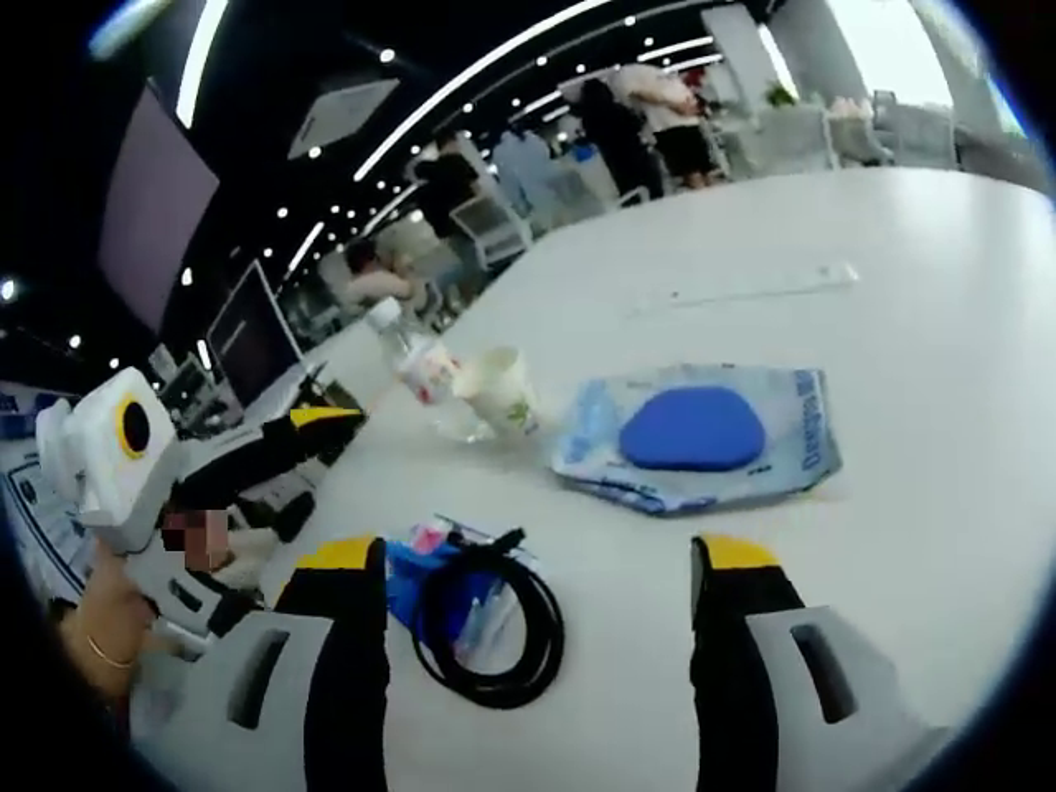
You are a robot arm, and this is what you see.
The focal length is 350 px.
- Which one is more distant from the lens: the pale paper cup or the blue disc? Tell me briefly.
- Looks like the pale paper cup.
- Any idea how wide the pale paper cup is in mm? Answer in a sentence.
- It measures about 54 mm.
- Check the length of the pale paper cup. Answer in mm. Tell me briefly.
- Around 87 mm long.
